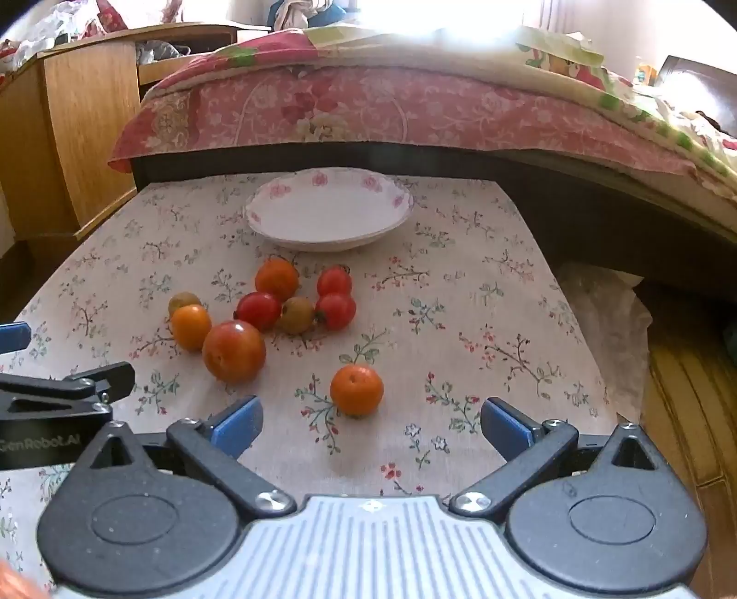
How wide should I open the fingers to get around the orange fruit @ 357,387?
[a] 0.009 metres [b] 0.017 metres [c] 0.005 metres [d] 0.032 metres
[d]
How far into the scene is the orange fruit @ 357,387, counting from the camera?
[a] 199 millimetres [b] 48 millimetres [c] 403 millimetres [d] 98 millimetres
[a]
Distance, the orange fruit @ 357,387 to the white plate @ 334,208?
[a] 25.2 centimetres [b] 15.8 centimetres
[a]
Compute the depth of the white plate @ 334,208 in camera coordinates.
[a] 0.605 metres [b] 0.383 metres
[b]
